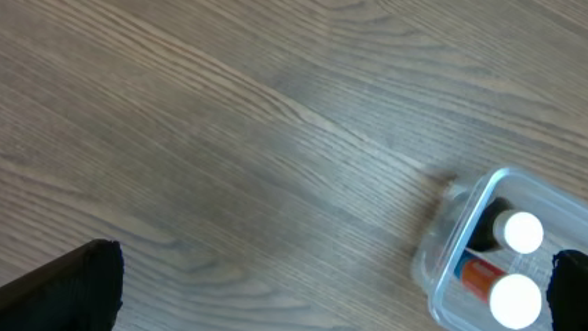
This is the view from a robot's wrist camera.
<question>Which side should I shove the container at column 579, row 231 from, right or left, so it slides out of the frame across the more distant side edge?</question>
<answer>Right.</answer>
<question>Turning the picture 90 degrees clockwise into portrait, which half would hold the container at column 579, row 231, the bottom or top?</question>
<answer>Bottom.</answer>
